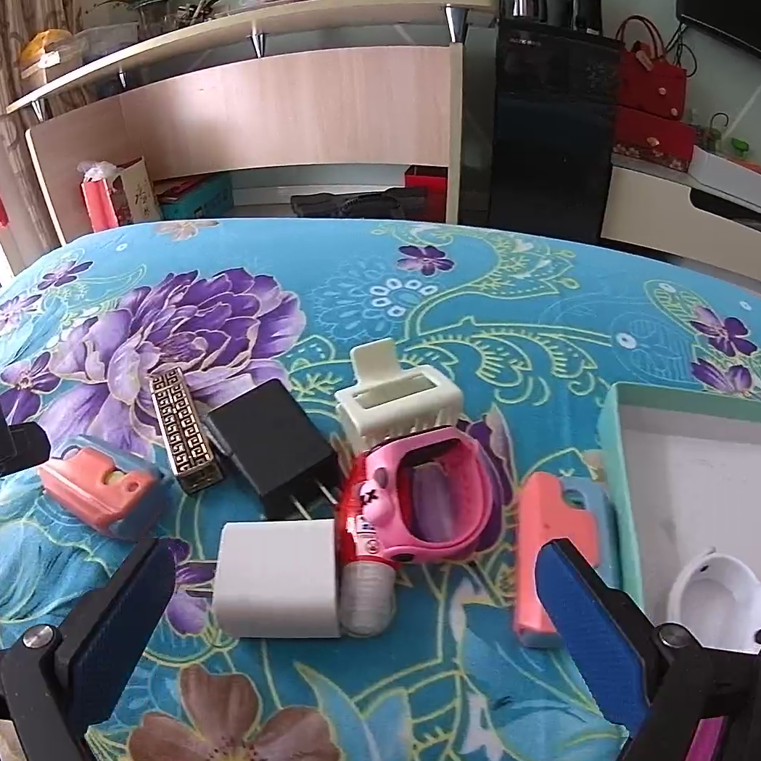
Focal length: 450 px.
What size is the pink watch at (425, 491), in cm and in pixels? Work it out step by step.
Physical size ~ 4.8 cm
Edges: (414, 434), (439, 560)
Size in the image = sqrt((439 - 414)**2 + (560 - 434)**2) = 128 px
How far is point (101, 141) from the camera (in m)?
1.154
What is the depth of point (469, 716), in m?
0.123
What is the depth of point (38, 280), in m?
0.381
